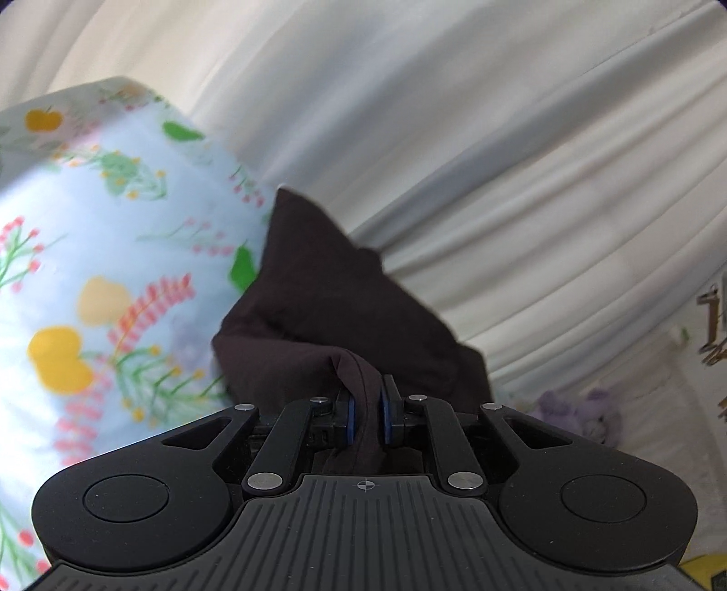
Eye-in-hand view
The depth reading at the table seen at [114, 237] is 287 mm.
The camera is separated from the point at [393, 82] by 464 mm.
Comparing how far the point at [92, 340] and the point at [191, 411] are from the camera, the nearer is the point at [92, 340].
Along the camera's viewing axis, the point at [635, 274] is 692 mm out.
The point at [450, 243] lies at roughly 691 mm from the camera.
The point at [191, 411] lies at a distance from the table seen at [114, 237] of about 204 mm.
